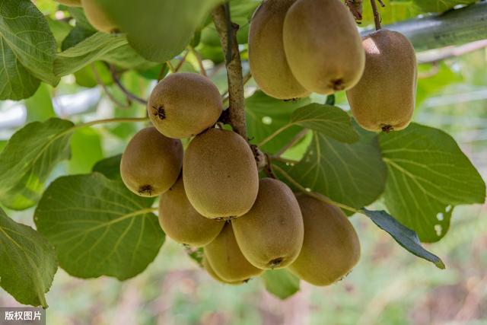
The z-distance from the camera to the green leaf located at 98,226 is 747 mm.
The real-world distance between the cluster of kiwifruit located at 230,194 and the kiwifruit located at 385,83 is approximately 116 mm.
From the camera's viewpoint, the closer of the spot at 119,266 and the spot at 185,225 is the spot at 185,225.
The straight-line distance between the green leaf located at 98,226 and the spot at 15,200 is 73 mm.
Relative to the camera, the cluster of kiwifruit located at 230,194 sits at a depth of 546 mm.
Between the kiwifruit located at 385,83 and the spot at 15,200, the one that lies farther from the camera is the spot at 15,200.
